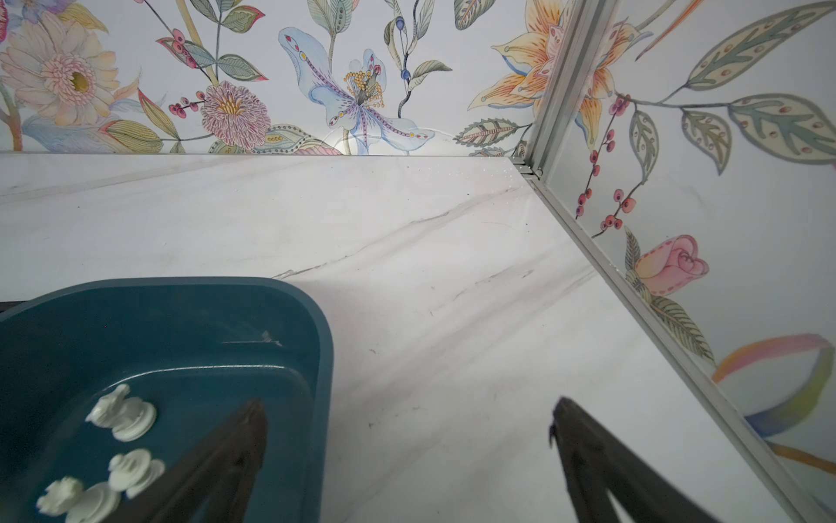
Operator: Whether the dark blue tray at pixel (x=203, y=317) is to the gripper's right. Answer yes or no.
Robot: no
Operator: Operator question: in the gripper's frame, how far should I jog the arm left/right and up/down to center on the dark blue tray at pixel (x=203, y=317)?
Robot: left by 0.114 m / down by 0.021 m
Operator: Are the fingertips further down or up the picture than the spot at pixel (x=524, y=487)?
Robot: up
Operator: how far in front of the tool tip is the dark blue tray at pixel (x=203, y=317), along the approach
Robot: 0.072 m
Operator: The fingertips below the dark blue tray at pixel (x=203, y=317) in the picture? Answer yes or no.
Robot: yes
